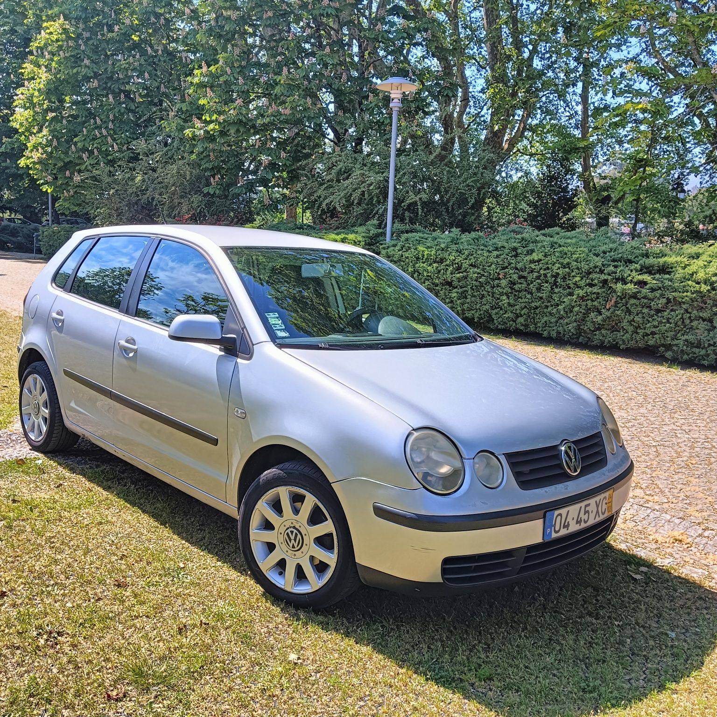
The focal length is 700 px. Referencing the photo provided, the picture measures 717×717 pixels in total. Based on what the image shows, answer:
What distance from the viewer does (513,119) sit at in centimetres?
1850

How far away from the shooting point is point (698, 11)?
1299 centimetres

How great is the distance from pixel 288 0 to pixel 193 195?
228 inches

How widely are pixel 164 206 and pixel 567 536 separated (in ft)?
63.2

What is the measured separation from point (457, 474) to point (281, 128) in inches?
618

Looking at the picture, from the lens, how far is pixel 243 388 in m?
3.25

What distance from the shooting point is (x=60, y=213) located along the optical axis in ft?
105

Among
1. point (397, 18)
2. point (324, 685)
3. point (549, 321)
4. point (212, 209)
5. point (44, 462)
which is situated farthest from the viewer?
point (212, 209)

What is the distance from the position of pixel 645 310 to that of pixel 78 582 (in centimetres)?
842

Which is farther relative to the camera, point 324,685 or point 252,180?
point 252,180

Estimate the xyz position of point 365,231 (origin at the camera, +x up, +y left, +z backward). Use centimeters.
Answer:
(250, -14, -1374)

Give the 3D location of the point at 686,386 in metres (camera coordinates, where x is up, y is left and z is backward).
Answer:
(-0.33, -3.87, -8.25)

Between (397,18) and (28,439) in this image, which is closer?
(28,439)

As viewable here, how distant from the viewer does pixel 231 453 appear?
332 centimetres

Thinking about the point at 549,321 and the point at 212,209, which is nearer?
the point at 549,321

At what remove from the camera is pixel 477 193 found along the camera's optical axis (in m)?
15.5

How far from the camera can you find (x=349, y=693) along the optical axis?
262cm

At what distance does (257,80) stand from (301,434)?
15.8m

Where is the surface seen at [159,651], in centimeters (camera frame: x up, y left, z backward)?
(-117, 79, -279)

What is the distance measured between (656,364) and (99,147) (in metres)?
19.2

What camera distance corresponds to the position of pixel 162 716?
7.98ft

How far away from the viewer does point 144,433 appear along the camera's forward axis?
3867 millimetres

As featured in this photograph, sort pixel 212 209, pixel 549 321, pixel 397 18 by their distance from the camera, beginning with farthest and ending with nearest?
pixel 212 209 > pixel 397 18 > pixel 549 321
